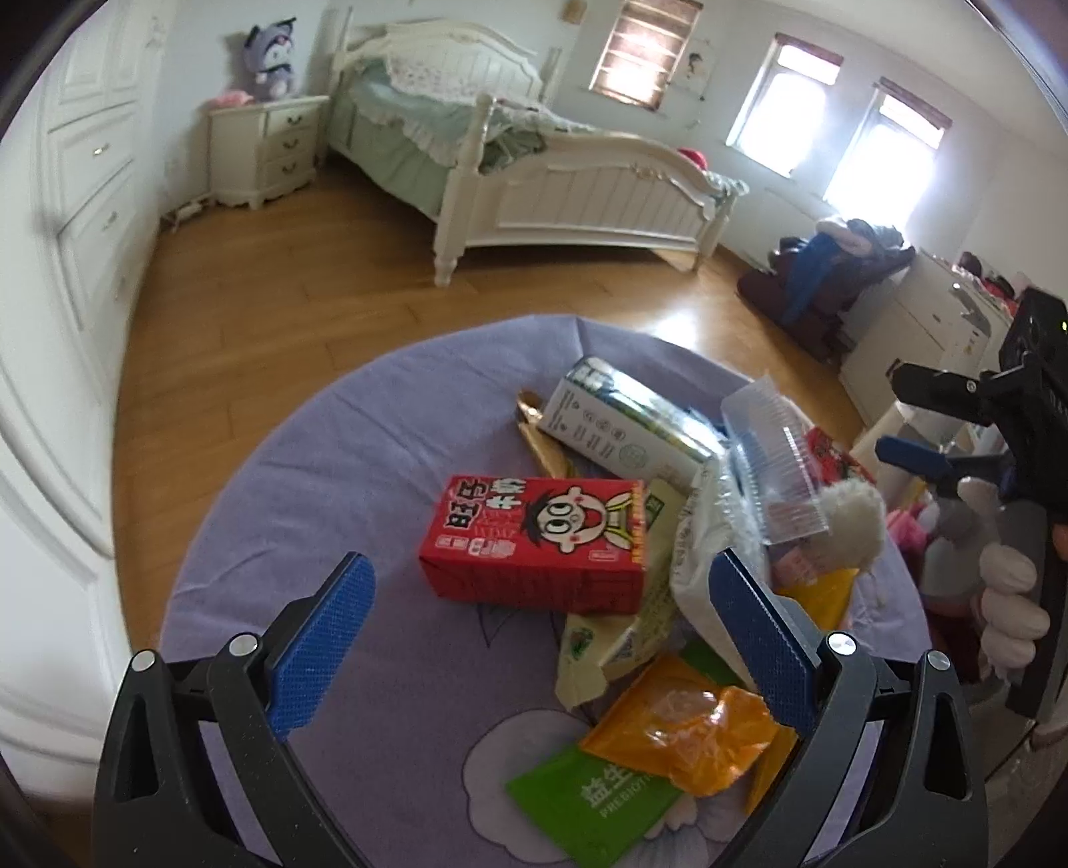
Physically, the red milk carton located at (541, 545) is about 9.3 cm in length.
Measured from the camera, the nightstand located at (268, 147) is 134.2 cm away.
Between the white bed located at (535, 181) and the red milk carton located at (541, 545), the one more in the foreground is the red milk carton.
The estimated depth of the purple cloth located at (348, 468) from the camera is 20.2 cm.
